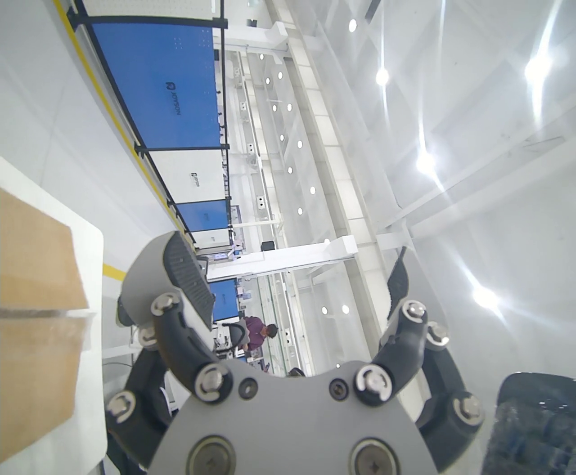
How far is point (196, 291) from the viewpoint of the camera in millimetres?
96

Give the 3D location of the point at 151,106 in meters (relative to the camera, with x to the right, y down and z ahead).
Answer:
(-1.458, -1.345, 2.123)

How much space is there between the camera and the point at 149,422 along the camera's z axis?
65 mm

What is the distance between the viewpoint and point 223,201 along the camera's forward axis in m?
4.01

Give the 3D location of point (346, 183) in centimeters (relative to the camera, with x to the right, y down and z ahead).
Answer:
(155.7, -159.2, 631.5)

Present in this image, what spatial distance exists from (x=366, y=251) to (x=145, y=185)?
17.513 feet

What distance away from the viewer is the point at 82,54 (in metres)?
1.50

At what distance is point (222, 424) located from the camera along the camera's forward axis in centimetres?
5.2

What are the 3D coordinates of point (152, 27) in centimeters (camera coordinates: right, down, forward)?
(-110.5, -163.8, 153.3)

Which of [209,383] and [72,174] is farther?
[72,174]

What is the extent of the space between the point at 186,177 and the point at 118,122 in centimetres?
112.9

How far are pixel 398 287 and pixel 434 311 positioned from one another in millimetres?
19

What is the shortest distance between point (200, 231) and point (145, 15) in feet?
12.78

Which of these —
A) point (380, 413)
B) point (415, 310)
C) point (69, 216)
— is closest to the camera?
point (380, 413)

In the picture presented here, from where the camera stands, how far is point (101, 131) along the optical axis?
5.971 ft

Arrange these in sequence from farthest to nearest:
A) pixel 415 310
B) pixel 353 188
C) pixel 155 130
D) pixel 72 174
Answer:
1. pixel 353 188
2. pixel 155 130
3. pixel 72 174
4. pixel 415 310

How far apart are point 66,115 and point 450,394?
2.29 metres

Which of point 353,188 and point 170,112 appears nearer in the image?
point 170,112

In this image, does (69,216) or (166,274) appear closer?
(166,274)

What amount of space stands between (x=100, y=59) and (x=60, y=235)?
2.42 metres

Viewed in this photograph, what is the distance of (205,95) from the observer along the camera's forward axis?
7.022ft

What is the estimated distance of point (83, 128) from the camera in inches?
62.18

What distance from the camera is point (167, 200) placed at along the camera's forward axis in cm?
362.1
